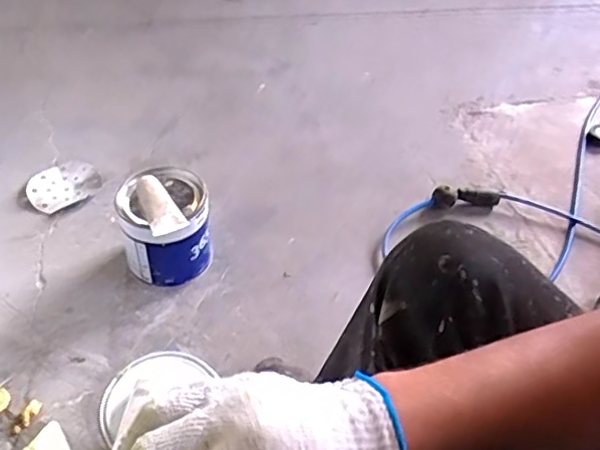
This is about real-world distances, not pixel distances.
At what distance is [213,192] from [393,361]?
77.4 centimetres

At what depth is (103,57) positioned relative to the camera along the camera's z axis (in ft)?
5.550

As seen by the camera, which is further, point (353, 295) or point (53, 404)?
point (353, 295)

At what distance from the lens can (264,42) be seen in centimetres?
167.7

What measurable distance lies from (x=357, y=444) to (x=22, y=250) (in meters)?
0.970

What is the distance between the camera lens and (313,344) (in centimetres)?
95.6

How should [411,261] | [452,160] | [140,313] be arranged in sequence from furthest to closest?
1. [452,160]
2. [140,313]
3. [411,261]

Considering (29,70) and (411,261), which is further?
(29,70)

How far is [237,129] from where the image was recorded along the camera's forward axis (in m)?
1.322

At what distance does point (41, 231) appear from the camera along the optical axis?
1131 mm

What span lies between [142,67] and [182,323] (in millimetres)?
824

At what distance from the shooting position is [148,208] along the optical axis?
3.119ft

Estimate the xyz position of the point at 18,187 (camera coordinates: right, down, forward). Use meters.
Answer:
(-0.569, -0.076, 1.215)

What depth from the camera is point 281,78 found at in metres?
1.526

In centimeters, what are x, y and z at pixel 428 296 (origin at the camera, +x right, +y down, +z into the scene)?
(10.3, 5.7, 47.9)

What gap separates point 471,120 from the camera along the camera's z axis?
4.733 feet

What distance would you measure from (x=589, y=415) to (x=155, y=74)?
1398mm

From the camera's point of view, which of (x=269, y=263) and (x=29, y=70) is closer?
(x=269, y=263)

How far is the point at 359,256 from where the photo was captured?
1.120 meters

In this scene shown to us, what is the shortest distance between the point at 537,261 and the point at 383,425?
3.077ft

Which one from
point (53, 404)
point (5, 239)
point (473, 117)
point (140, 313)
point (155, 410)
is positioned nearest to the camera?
point (155, 410)

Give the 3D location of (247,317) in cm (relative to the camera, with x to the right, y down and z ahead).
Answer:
(-8.6, 15.1, 97.7)

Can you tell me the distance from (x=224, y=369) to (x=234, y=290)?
143 millimetres
